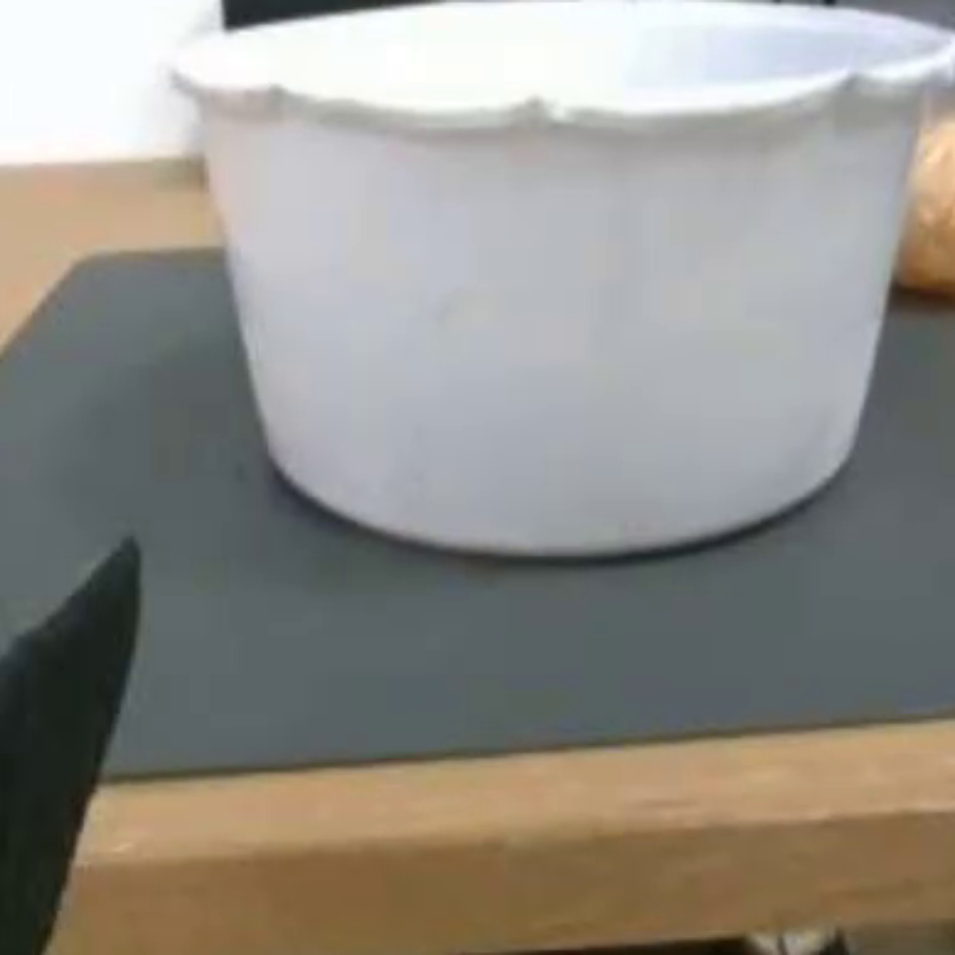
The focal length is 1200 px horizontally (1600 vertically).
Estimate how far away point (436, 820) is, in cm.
27.0
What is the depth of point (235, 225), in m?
0.331
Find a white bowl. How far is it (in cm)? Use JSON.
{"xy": [557, 249], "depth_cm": 29.5}
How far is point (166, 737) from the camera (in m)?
0.285
